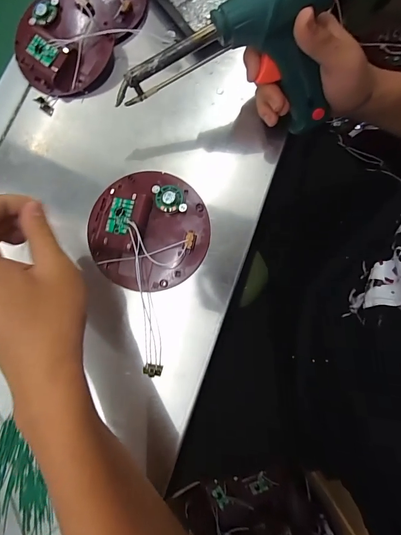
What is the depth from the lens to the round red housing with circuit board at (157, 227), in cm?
32.4
